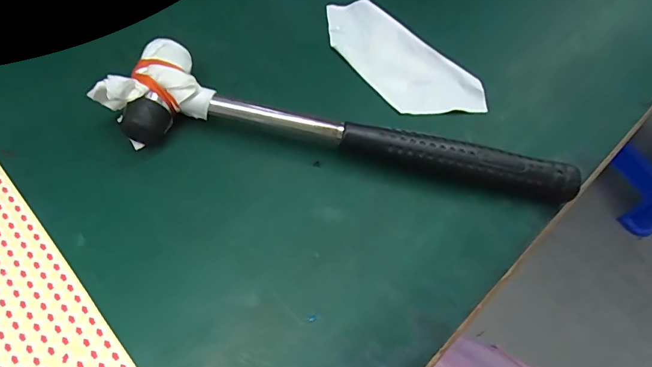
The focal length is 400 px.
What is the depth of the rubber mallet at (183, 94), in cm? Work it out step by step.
Edges: (97, 101), (569, 164)
True span ≈ 26.8 cm
Span in the image = √((569 - 97)² + (164 - 101)²) = 476 px
Distance = focal length × true span / span in the image = 400 × 26.8 / 476 = 22.5 cm
